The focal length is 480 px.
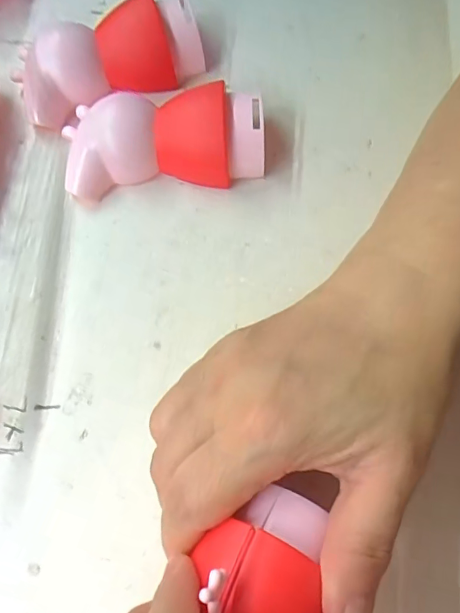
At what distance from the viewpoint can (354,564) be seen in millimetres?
138

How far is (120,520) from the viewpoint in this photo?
0.198 meters

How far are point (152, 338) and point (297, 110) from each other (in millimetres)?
149

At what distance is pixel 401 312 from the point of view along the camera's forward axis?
164 millimetres

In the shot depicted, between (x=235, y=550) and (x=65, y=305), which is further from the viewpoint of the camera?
(x=65, y=305)

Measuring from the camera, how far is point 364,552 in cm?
13.9

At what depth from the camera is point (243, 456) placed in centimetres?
14.5

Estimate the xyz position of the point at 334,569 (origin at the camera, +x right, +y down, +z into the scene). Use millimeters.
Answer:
(31, 79, 139)

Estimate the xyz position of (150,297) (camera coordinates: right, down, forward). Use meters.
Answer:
(-0.038, -0.004, 0.232)

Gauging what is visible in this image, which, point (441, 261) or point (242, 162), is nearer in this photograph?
point (441, 261)

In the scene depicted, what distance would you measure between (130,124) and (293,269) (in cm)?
10.9

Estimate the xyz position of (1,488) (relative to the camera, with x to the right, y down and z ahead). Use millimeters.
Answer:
(-100, 79, 205)

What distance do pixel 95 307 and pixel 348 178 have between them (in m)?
0.144

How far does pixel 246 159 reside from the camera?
0.804ft

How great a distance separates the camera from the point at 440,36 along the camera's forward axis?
0.311m

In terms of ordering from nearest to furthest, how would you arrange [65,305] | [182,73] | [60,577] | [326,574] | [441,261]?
[326,574] → [441,261] → [60,577] → [65,305] → [182,73]

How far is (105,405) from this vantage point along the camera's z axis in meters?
0.215

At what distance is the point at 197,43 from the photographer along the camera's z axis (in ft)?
0.881

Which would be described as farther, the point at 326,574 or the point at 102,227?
the point at 102,227

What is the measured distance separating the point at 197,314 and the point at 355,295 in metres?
0.082

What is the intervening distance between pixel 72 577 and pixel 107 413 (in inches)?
2.65

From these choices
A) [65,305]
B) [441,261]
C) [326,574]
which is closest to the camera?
[326,574]

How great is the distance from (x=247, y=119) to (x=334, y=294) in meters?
0.106
